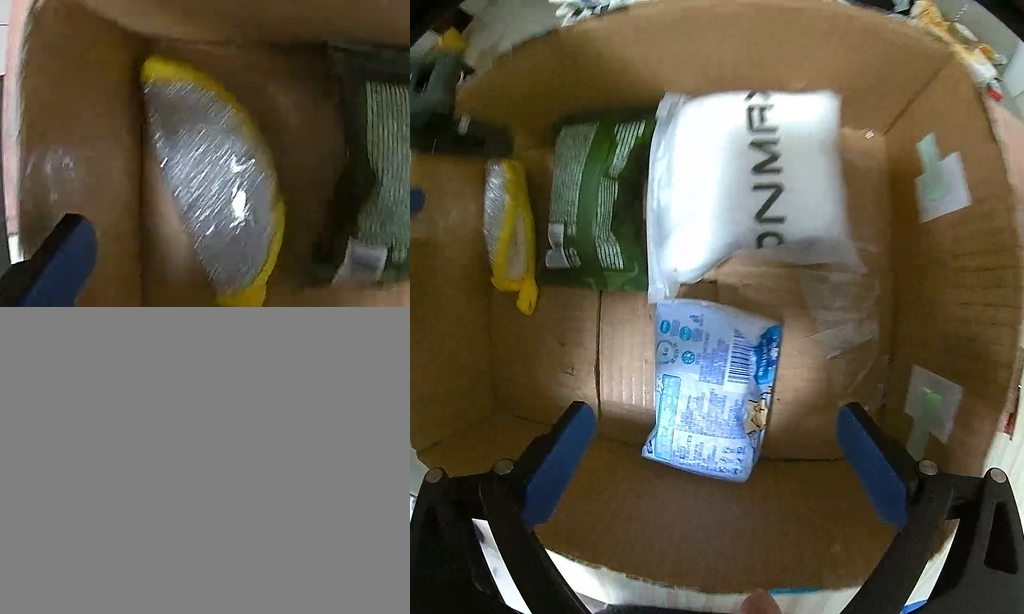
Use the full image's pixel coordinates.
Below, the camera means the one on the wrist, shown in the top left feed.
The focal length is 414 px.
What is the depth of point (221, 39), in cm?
19.2
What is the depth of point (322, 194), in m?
0.205
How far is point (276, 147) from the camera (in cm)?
20.4
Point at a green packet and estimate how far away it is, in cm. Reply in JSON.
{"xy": [400, 171], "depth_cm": 16.3}
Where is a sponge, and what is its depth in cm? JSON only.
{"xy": [218, 185], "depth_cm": 17.0}
